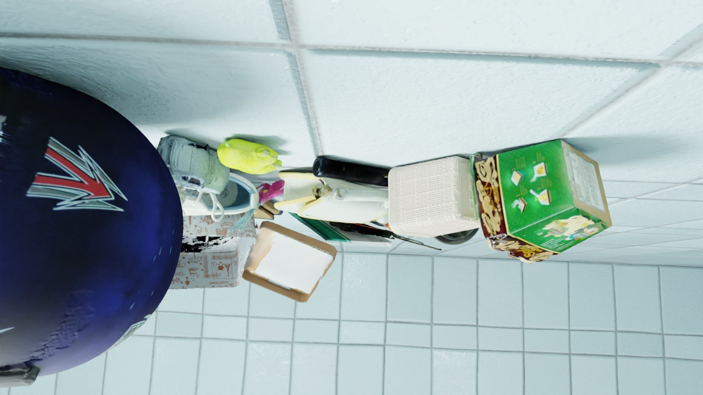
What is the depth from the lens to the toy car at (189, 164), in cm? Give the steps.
Edge pixels: (157, 149), (229, 173)
True size parallel to the image plane ≈ 9.1 cm
Size in pixels = √((229 - 157)² + (173 - 149)²) = 76 px
Focal length ≈ 500 px
Distance = focal length × true size / size in pixels = 500 × 9.1 / 76 = 59.9 cm
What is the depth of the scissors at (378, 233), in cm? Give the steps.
Edge pixels: (331, 225), (435, 247)
True size parallel to the image plane ≈ 19.5 cm
Size in pixels = √((435 - 331)² + (247 - 225)²) = 106 px
Distance = focal length × true size / size in pixels = 500 × 19.5 / 106 = 92.0 cm
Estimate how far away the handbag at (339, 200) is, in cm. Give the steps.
Edge pixels: (284, 191), (388, 207)
True size parallel to the image plane ≈ 15.6 cm
Size in pixels = √((388 - 284)² + (207 - 191)²) = 105 px
Distance = focal length × true size / size in pixels = 500 × 15.6 / 105 = 74.3 cm
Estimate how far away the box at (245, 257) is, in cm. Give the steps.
Edge pixels: (181, 245), (334, 261)
True size parallel to the image plane ≈ 25.6 cm
Size in pixels = √((334 - 181)² + (261 - 245)²) = 154 px
Distance = focal length × true size / size in pixels = 500 × 25.6 / 154 = 83.1 cm
